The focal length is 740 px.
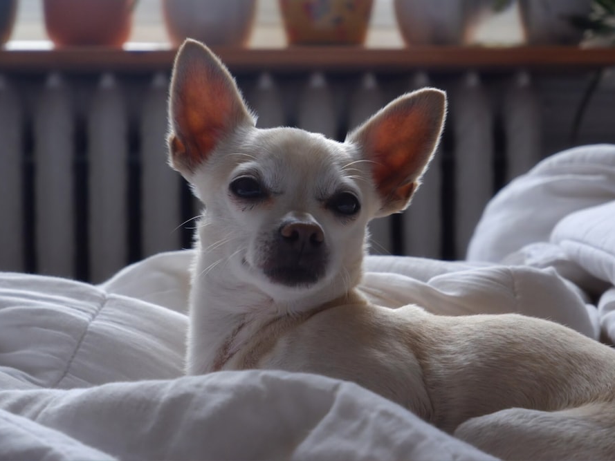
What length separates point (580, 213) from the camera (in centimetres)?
168

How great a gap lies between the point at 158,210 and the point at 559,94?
5.10 feet

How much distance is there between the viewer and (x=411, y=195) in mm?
1281

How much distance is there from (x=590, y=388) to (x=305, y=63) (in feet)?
5.92

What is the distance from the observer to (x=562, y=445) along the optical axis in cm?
77

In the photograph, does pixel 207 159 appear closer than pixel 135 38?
Yes

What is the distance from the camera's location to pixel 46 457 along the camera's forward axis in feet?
2.06

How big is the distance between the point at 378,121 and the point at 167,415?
2.19 ft

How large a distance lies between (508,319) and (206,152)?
1.82 ft

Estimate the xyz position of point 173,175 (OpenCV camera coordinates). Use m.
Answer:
(-0.47, -0.19, 2.61)

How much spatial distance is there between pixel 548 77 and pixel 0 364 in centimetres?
228

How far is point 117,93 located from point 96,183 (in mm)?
324

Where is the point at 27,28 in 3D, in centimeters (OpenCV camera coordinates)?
(-109, -79, 292)

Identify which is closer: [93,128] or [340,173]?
[340,173]

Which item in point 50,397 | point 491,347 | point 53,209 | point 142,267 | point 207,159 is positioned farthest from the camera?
point 53,209

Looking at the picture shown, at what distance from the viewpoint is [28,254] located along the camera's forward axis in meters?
2.71

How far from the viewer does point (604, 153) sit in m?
1.91

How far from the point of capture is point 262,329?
1074mm

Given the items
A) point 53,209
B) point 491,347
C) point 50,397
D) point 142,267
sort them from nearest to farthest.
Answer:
1. point 50,397
2. point 491,347
3. point 142,267
4. point 53,209

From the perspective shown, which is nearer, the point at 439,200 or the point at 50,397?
the point at 50,397

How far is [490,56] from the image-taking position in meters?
2.49

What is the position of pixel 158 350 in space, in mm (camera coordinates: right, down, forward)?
(-239, 193, 1199)

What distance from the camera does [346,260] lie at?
3.66 ft
